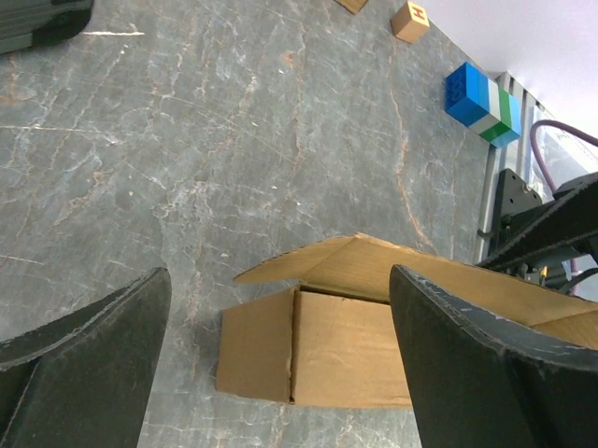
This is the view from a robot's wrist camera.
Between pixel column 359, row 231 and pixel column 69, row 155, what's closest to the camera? Of the two, pixel column 359, row 231 and pixel column 69, row 155, the one nearest the camera is pixel column 69, row 155.
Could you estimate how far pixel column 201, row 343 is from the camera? The range from the camera to pixel column 201, row 343 is 25.0 centimetres.
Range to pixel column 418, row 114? From where the picture was taken, pixel column 418, row 114 is about 46.2 centimetres away.
